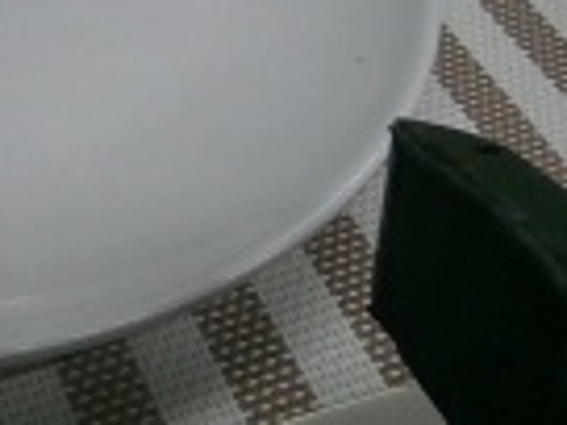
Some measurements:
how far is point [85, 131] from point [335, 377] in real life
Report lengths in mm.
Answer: 66
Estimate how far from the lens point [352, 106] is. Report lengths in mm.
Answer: 175
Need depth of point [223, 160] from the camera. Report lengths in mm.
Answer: 173
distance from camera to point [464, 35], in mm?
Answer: 222
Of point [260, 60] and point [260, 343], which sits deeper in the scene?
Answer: point [260, 60]
